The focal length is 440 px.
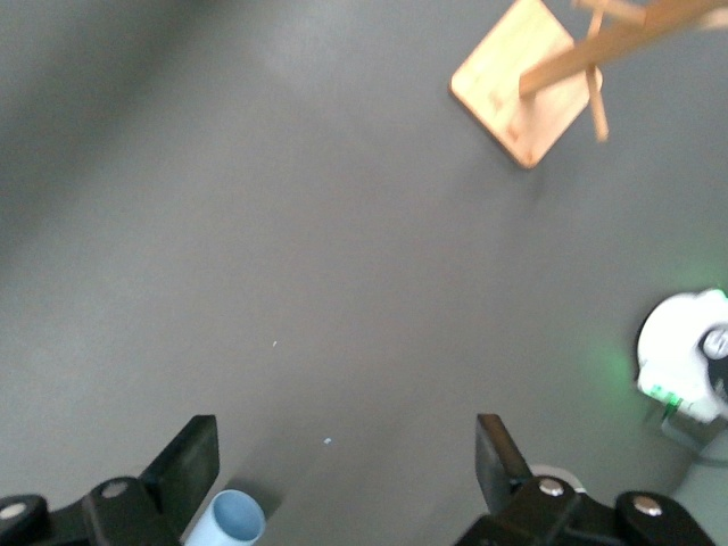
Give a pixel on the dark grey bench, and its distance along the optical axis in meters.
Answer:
(341, 228), 0.568 meters

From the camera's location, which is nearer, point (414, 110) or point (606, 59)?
point (606, 59)

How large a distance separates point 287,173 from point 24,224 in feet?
1.008

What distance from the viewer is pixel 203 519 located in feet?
1.822

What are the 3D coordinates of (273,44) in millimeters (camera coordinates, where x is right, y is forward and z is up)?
(-111, 518, 272)

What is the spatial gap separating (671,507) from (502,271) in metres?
0.542

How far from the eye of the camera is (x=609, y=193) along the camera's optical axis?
627mm

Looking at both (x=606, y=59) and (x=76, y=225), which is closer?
(x=606, y=59)

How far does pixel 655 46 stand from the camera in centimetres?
60.2

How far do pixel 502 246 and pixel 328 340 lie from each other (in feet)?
0.895

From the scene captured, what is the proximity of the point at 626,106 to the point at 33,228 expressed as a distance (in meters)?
0.777

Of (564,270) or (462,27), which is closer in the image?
(462,27)

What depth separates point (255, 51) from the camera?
51.5 centimetres

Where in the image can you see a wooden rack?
(559, 79)

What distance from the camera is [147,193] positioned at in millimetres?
521

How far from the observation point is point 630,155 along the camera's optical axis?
62.3cm

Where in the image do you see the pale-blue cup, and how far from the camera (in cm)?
(228, 523), 58.5 cm

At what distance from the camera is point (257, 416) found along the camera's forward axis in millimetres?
591

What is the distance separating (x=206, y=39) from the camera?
1.655 ft

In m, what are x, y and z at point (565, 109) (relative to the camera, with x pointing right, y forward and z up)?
(0.266, 0.585, 0.221)
